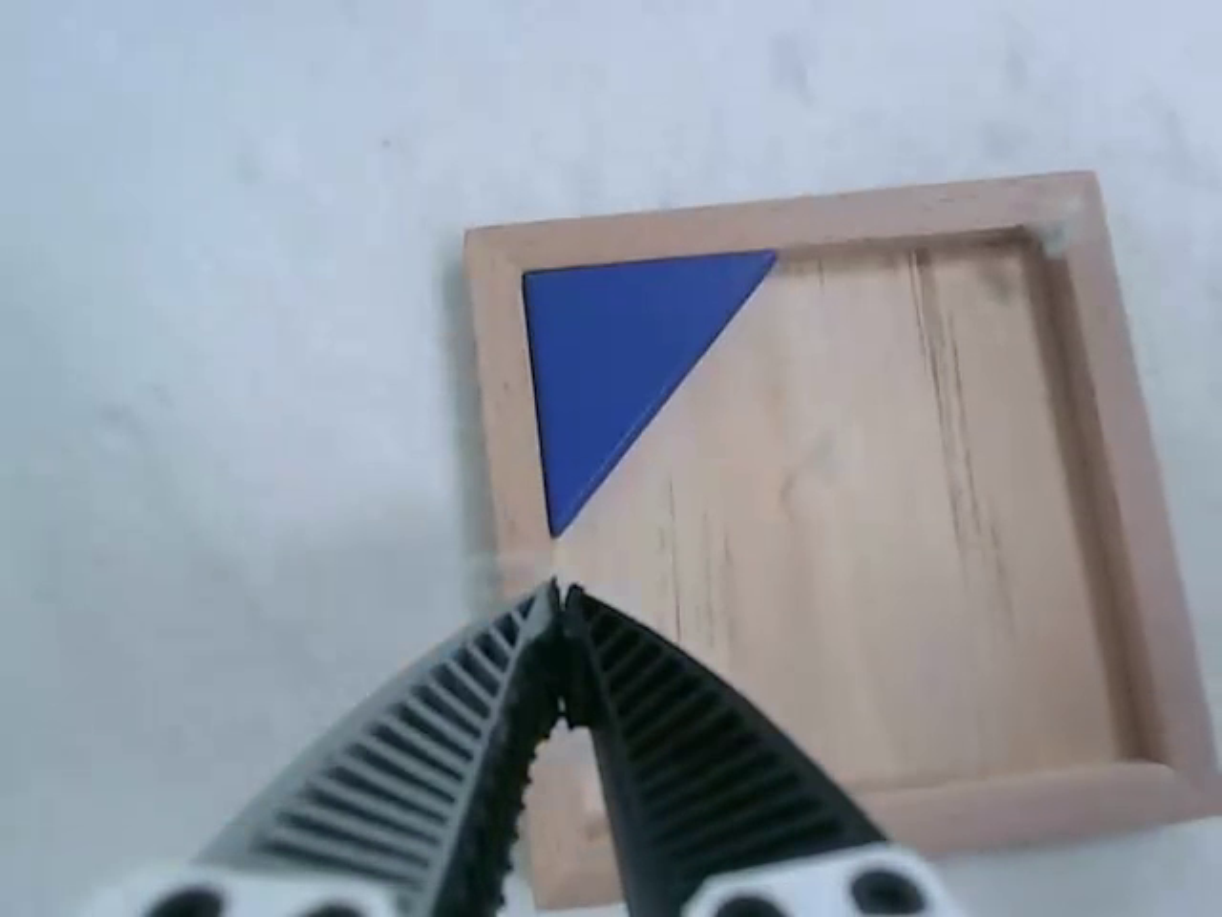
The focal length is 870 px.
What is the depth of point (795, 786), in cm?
8.9
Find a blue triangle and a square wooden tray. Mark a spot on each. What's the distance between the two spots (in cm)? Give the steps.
Blue triangle: pixel (617, 333), depth ≈ 14.8 cm
Square wooden tray: pixel (888, 511), depth ≈ 14.8 cm
Difference across the image ≈ 5.5 cm
Depth difference = 14.8 - 14.8 = 0.0 cm
Distance = √(difference across the image² + depth difference²) = √(5.5² + 0.0²) = 5.5 cm
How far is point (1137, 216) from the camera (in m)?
0.15
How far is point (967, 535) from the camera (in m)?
0.15
